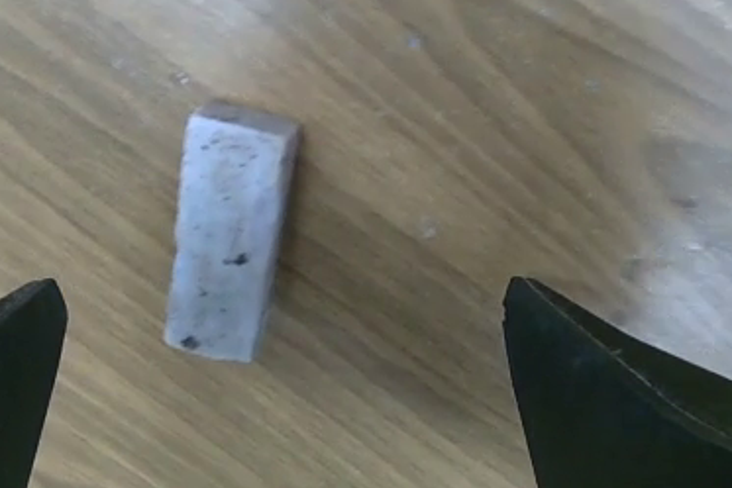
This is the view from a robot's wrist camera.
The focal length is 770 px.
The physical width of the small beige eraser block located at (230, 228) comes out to 2.1 centimeters.
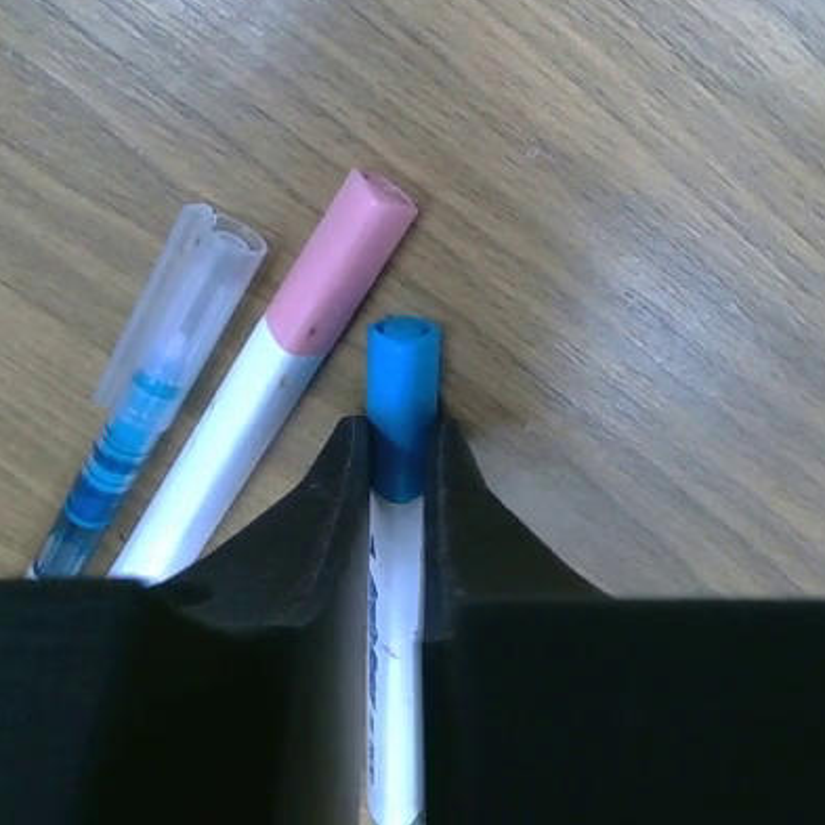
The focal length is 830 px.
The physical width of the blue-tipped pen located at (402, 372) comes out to 1.2 centimeters.
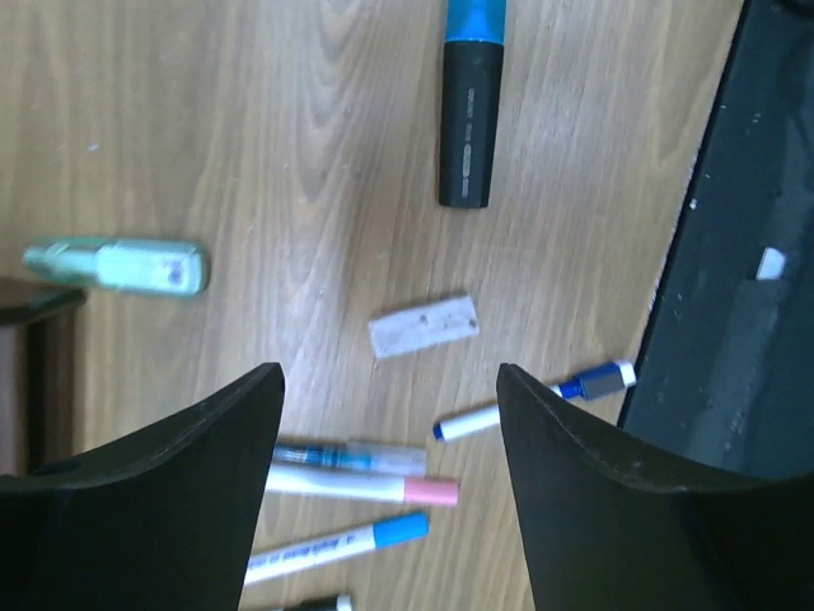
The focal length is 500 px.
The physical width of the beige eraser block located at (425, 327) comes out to 2.1 centimeters.
